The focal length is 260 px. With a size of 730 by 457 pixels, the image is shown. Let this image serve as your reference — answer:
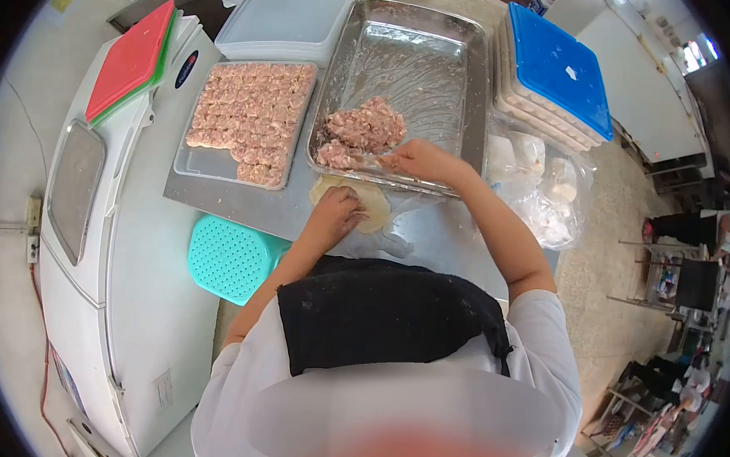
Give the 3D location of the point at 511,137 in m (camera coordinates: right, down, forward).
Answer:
(0.313, -0.195, 0.458)

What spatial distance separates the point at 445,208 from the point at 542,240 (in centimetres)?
22.4

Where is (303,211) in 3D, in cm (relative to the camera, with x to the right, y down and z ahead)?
(-12.7, -3.6, 51.6)

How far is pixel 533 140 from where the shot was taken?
43.9 centimetres

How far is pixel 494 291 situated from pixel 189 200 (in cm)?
74.0

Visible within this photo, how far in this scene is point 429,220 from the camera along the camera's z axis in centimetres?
50.8

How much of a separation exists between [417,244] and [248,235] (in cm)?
52.5

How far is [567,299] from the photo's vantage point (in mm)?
1283

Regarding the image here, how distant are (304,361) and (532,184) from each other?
1.486ft

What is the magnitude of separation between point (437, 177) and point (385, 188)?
5.69 inches

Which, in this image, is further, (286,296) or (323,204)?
(323,204)

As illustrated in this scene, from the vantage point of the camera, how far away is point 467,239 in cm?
50.9

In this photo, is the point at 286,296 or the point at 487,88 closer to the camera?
the point at 286,296

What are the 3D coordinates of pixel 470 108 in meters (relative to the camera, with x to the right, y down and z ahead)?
(0.229, -0.260, 0.479)

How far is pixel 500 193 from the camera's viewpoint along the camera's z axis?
1.374ft

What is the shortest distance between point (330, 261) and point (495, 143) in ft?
1.285

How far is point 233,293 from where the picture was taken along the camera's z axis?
741 millimetres

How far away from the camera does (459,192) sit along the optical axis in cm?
36.2

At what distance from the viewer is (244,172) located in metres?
0.470

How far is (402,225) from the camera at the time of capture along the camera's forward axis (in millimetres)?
512
